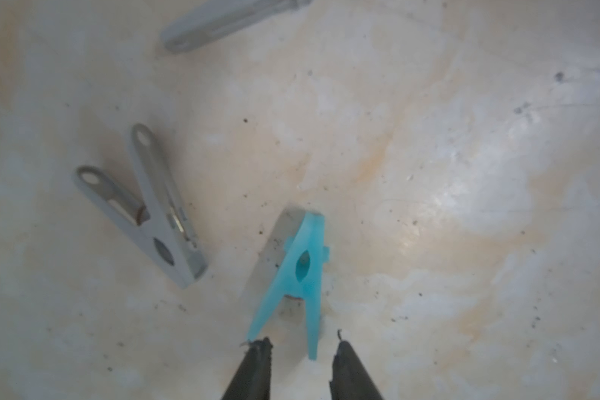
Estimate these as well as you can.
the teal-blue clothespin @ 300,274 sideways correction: 3mm right.
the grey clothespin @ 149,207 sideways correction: 48mm left.
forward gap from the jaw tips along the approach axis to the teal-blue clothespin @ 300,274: 7mm.
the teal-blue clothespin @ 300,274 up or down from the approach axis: Up.
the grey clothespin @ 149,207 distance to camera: 86mm.
